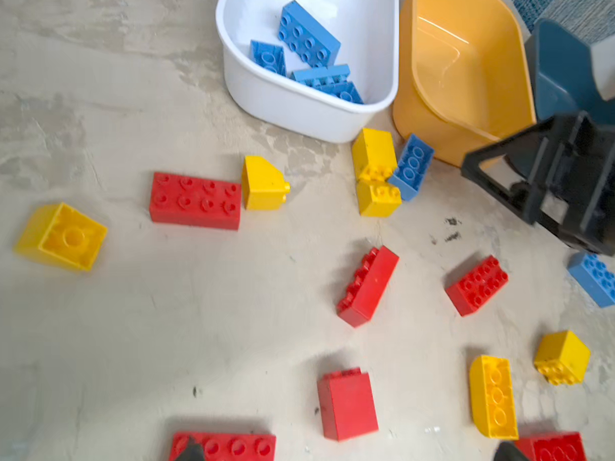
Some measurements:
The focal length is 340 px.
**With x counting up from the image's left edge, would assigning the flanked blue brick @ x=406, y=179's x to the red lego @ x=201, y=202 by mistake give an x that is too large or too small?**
Too large

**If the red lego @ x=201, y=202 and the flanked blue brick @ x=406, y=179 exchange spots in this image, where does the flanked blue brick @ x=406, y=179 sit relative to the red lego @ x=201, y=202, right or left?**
Left

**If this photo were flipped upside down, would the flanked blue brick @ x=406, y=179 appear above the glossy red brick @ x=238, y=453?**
No

